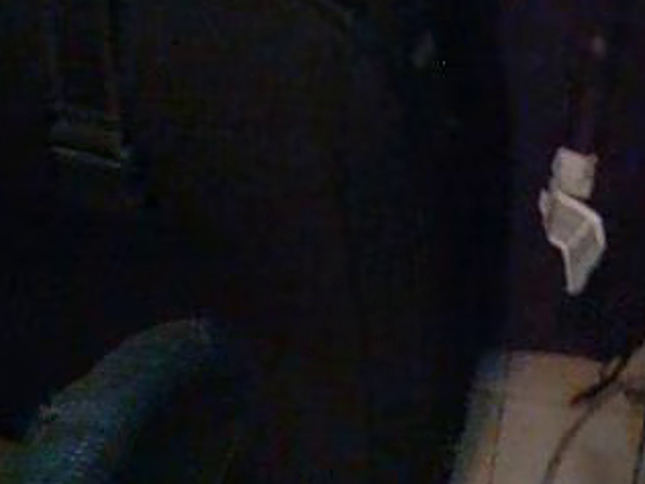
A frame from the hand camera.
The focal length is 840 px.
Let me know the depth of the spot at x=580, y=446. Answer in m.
0.858 m
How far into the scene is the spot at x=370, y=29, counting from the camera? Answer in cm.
48.8 cm
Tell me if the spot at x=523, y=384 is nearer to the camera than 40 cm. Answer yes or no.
no
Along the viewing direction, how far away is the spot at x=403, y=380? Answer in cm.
65.2 cm
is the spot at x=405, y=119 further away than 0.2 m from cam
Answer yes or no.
yes
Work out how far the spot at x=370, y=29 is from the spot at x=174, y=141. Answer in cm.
14.9 cm
